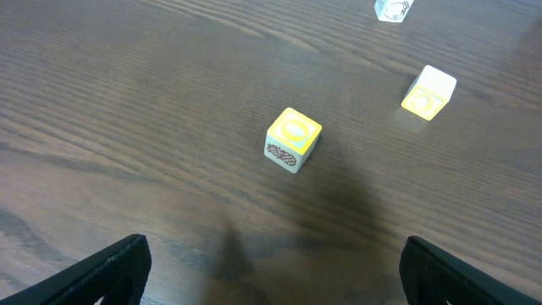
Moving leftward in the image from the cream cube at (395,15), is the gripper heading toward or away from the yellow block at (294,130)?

toward

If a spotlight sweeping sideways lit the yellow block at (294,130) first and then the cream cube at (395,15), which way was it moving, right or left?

right

